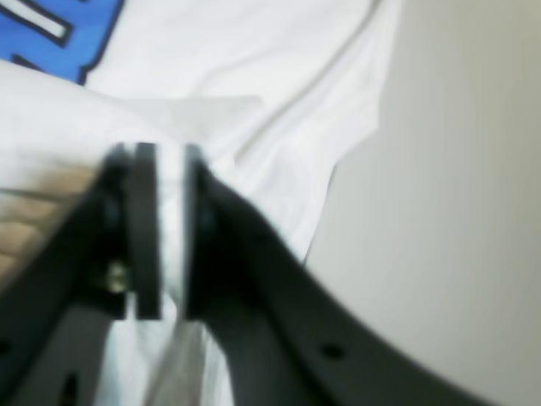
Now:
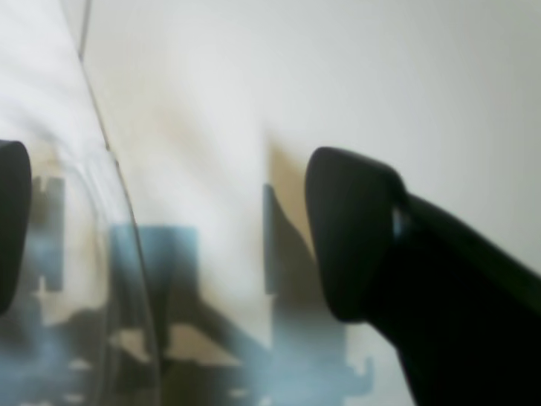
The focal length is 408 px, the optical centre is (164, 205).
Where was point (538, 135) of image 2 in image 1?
out of view
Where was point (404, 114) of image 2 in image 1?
[536, 87]
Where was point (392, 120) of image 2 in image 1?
[531, 88]
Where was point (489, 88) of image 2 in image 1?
out of view
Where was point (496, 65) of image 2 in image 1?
out of view
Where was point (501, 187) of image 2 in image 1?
out of view
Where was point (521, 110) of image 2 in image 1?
out of view
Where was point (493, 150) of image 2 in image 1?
out of view
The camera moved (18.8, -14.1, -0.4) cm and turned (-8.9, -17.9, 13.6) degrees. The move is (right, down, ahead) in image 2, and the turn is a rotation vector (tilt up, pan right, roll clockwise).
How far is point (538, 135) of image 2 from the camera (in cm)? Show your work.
Same point in image 1: out of view, so can't triangulate
Depth by eye ≈ 16.9 cm
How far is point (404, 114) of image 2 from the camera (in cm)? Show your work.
Same point in image 1: (536, 87)
Lens distortion: small
Corrected for the turn = (536, 87) rotated by (8.9, 17.9, -13.6) degrees = (865, -229)
Parallax in x = 865 - 404 = 461 px
Pixels from centre = 865 - 164 = 701 px
Depth = (focal length * move right - pixels from centre * move ahead) / parallax = (408 * 18.8 - 701 * (-0.4)) / 461 = (7670.4 - (-280.4)) / 461 = 7950.8 / 461 = 17.2 cm
